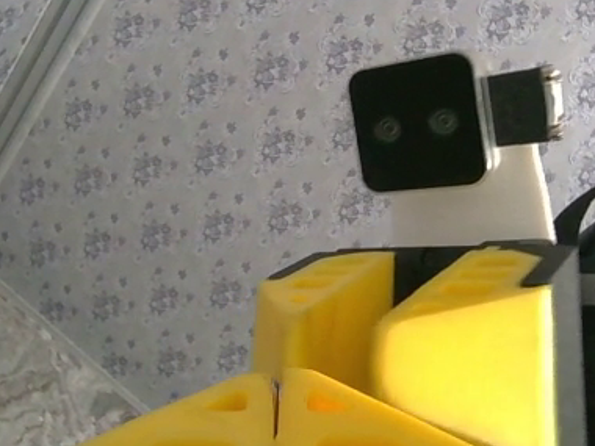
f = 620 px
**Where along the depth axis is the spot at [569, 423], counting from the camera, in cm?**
roughly 12.7 cm

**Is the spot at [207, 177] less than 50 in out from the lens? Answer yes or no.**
yes

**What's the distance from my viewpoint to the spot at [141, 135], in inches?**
roughly 29.8 in

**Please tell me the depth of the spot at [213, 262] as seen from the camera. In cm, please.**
roughly 78.0 cm

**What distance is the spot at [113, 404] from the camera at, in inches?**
roughly 29.5 in

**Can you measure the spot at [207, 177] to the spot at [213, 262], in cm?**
roughly 10.9 cm

